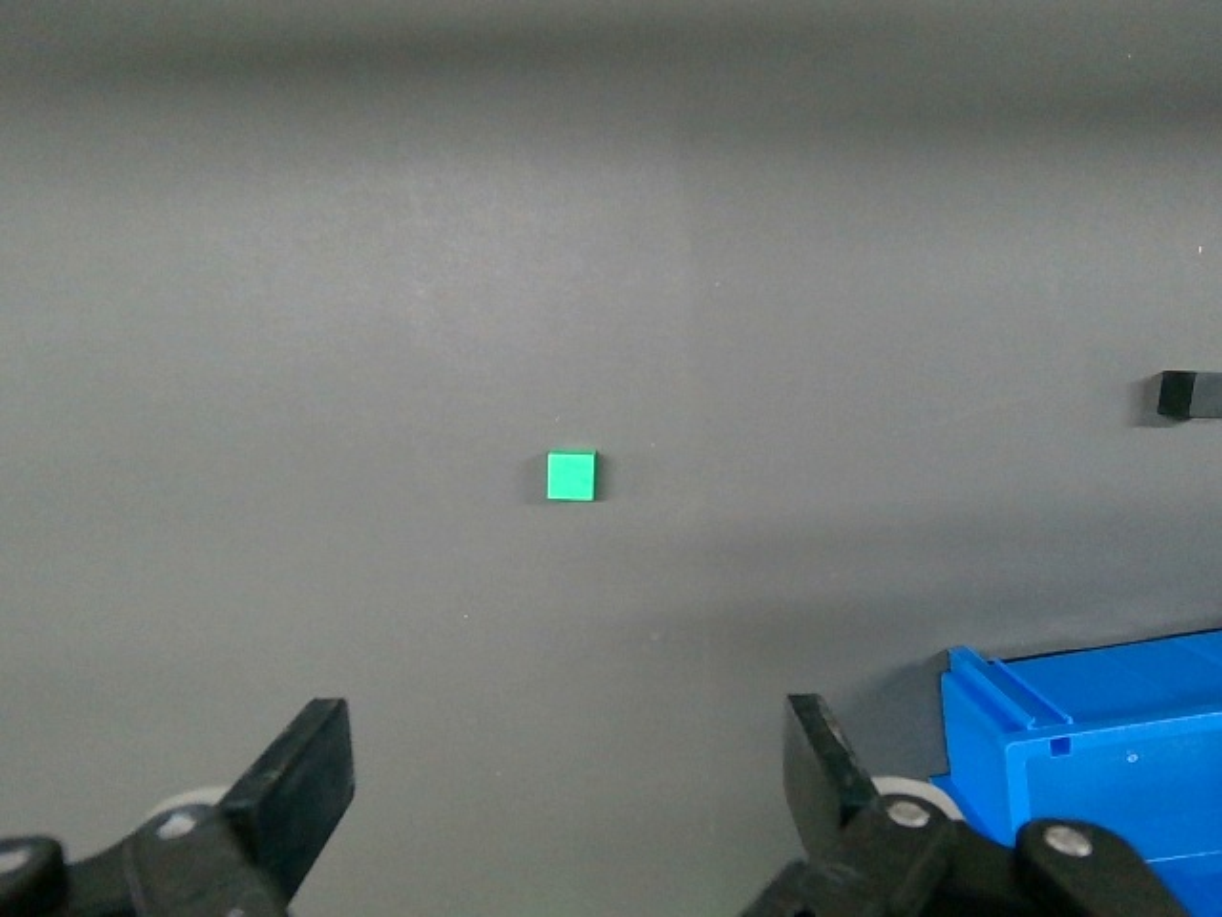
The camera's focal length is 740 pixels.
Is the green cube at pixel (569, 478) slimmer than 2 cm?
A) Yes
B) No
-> B
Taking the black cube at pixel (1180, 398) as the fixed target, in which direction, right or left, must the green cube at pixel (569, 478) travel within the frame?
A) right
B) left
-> A
